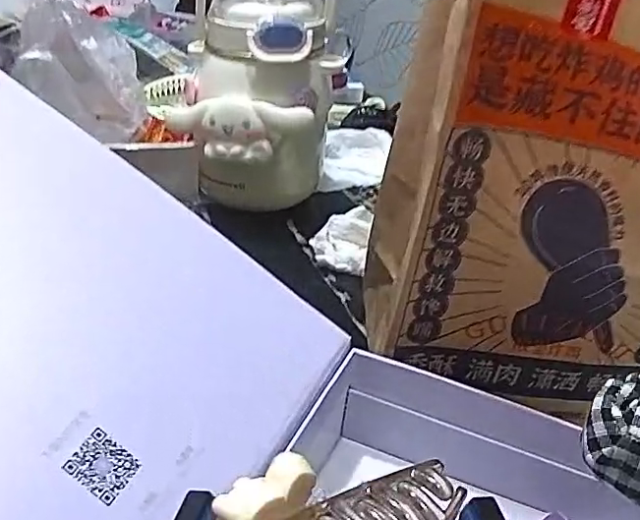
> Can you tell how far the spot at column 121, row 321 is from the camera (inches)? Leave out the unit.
8.0
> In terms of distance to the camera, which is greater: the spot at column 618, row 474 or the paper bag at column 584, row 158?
paper bag at column 584, row 158
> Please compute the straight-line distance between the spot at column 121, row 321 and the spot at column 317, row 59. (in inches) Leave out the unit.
9.6
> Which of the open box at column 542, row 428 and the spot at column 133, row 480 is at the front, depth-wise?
spot at column 133, row 480
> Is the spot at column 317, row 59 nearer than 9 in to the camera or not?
No.
